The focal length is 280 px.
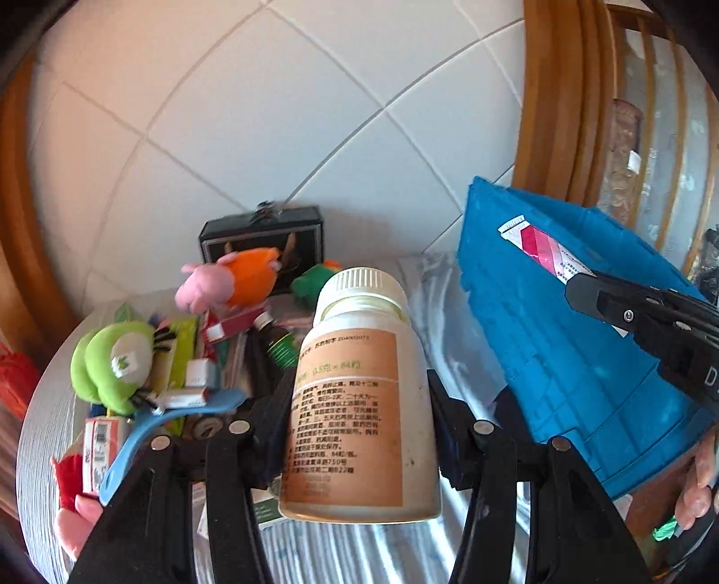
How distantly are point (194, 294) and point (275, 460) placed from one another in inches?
13.28

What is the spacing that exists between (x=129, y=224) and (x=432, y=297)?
723mm

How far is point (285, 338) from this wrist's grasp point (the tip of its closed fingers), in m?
0.266

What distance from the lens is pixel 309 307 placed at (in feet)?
1.671

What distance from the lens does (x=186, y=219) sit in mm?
515

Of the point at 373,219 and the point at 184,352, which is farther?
the point at 373,219

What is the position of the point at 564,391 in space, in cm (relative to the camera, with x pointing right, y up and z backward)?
(24.7, -10.9, -25.1)

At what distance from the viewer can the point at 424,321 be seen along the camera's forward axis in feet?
1.707

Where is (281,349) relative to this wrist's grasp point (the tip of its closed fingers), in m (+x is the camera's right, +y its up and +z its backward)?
(-0.106, -0.032, -0.238)

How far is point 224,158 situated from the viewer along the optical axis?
47.4 cm

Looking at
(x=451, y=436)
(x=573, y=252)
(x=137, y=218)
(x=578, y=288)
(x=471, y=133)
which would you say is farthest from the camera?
(x=471, y=133)

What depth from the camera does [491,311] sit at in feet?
1.476

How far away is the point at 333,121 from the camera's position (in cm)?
51.4

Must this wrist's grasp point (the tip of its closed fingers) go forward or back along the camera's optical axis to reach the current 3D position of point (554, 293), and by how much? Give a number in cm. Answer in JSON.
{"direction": "forward", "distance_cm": 13.6}

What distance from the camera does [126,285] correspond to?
20.69 inches

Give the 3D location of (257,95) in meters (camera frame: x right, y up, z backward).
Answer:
(-0.204, 0.417, -0.420)

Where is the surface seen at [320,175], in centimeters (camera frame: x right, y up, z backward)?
(-8.6, 28.6, -57.9)

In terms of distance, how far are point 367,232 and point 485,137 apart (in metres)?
0.449

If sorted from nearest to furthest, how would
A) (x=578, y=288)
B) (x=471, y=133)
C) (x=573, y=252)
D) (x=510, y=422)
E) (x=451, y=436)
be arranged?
(x=451, y=436)
(x=578, y=288)
(x=573, y=252)
(x=510, y=422)
(x=471, y=133)

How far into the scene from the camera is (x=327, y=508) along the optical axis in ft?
0.198

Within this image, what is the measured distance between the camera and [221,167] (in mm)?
484

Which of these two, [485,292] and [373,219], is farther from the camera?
[373,219]

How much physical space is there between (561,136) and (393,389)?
35.81 inches

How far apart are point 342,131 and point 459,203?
1.296ft

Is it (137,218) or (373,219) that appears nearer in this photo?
(137,218)

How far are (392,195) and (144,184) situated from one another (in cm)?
59.9

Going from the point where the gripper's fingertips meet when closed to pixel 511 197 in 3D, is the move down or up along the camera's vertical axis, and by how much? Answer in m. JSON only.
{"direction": "up", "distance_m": 0.191}
